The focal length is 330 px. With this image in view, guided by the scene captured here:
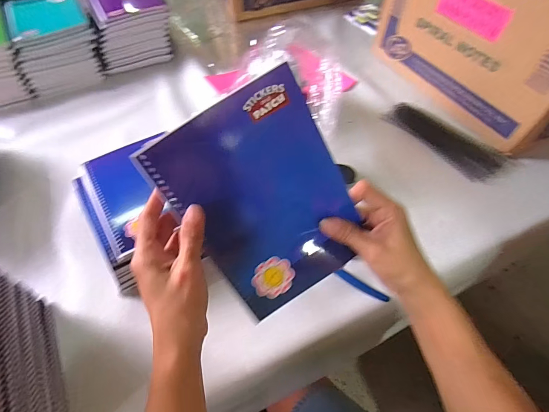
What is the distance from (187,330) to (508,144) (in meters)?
0.611

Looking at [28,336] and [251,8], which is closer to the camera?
[28,336]

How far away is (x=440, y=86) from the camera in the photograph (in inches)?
26.55

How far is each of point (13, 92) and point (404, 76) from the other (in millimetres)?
854

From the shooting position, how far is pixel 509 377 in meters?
0.310

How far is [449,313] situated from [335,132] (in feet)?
1.117

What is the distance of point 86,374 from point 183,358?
0.774 feet

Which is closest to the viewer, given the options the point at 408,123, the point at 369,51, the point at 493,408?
the point at 493,408

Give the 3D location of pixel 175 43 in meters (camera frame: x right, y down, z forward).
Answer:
(-0.240, -0.391, 0.776)

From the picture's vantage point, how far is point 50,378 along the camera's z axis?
0.352 metres

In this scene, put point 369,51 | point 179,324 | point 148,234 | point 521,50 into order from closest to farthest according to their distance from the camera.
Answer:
1. point 179,324
2. point 148,234
3. point 521,50
4. point 369,51

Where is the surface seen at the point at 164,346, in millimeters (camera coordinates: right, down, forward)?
(-86, 109, 246)

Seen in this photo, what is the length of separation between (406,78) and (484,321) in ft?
3.802

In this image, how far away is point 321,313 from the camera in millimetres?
449

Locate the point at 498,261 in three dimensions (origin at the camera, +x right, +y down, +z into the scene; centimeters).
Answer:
(87.4, 22.1, 135.8)

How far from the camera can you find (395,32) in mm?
731

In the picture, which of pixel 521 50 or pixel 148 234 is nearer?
pixel 148 234

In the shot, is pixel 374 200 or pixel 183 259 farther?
pixel 374 200

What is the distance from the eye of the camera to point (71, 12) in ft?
2.335

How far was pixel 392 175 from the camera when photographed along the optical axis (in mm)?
600

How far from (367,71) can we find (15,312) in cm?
80.6

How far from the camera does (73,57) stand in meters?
0.678

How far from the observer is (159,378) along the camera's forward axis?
24.3cm
